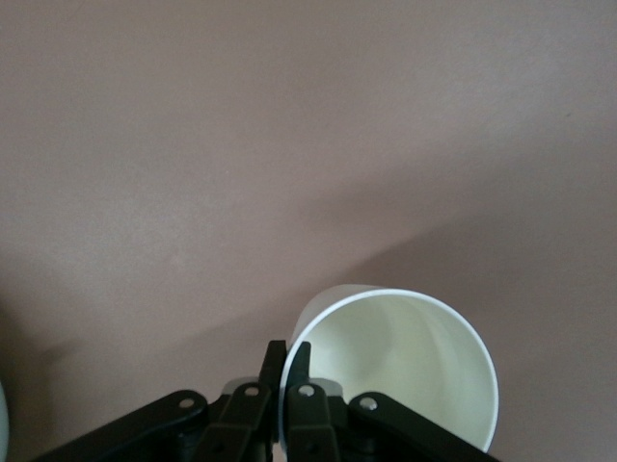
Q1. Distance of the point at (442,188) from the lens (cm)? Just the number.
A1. 30.6

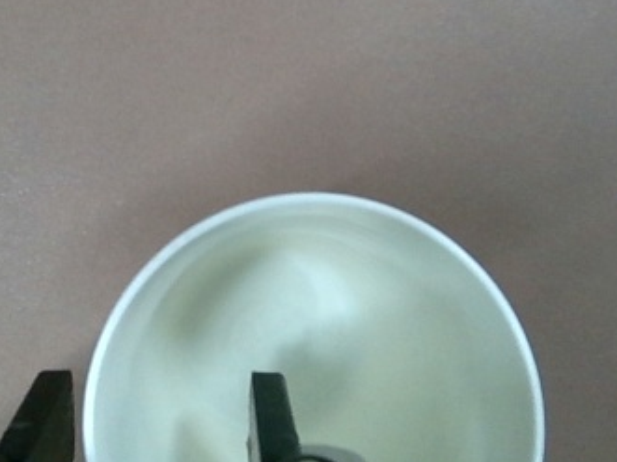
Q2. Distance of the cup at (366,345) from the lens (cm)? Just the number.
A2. 19.6

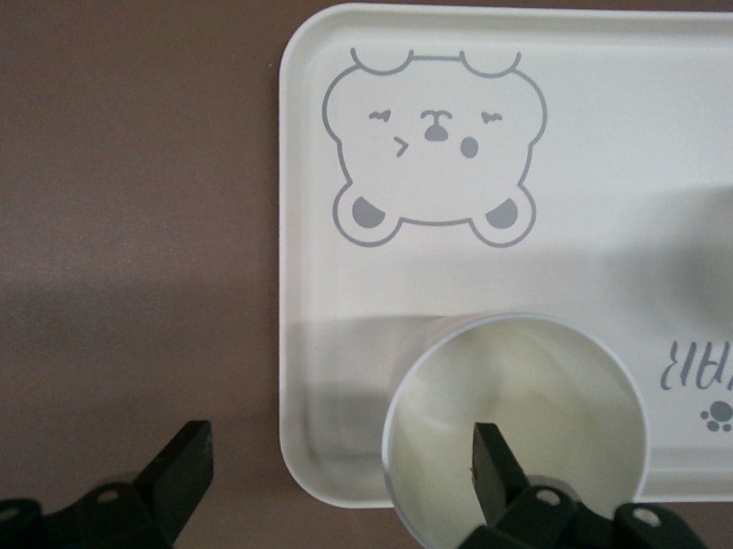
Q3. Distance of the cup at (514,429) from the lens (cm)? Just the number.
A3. 19.4

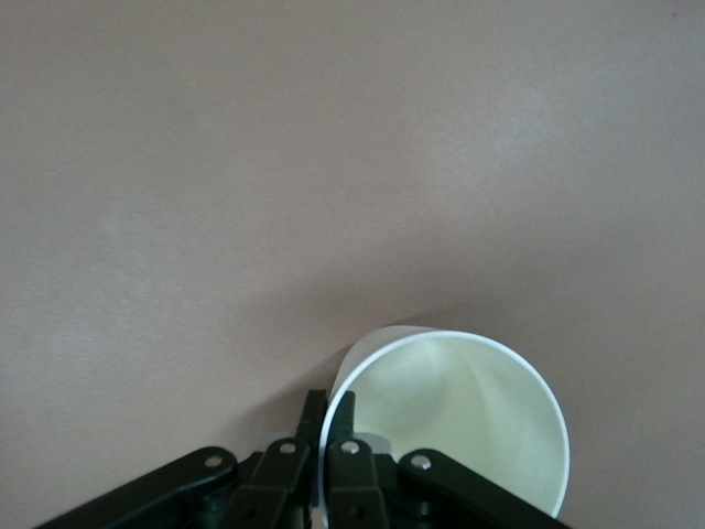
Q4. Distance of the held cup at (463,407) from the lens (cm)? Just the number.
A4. 19.7

